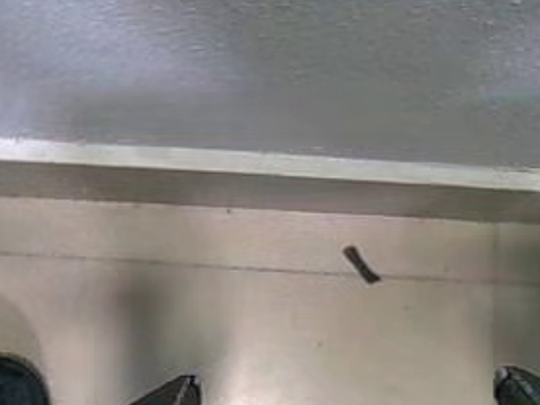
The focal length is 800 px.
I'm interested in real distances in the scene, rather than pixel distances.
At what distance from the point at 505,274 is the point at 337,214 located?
6.35 inches

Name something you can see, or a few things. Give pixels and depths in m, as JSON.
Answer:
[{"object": "beige tiled floor", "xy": [360, 364], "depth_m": 0.689}]

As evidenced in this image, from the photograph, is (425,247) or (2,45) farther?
(425,247)

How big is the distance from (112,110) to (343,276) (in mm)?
272

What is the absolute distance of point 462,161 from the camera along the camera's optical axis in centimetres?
61.0

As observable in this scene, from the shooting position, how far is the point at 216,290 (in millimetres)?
692

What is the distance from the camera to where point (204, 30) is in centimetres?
42.9

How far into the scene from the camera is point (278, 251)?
2.318ft

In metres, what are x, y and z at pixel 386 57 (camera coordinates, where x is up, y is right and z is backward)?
(0.078, 0.063, -0.451)

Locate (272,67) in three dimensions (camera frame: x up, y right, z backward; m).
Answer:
(0.075, 0.001, -0.466)

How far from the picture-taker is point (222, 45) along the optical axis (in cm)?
44.5

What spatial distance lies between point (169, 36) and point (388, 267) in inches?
13.77

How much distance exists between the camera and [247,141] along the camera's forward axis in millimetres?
583

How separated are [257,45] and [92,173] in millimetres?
230

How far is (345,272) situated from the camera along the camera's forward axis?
27.86 inches

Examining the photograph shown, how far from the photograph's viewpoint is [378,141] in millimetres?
574

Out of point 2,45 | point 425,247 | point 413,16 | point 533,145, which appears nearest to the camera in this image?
point 413,16

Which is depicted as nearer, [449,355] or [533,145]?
[533,145]
